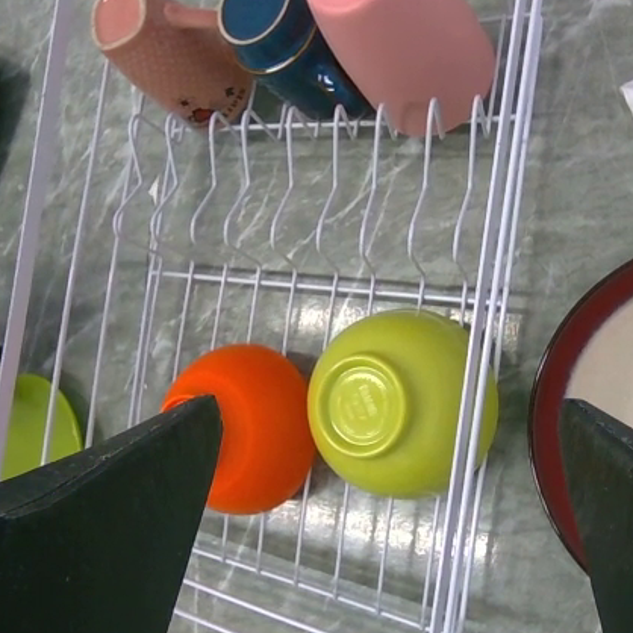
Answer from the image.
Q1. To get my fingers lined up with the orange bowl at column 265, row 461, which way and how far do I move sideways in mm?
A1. Left 79 mm

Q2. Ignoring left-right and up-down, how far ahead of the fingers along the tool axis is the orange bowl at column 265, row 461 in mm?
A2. Around 87 mm

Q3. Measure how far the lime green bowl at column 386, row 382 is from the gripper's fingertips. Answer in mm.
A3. Around 147 mm

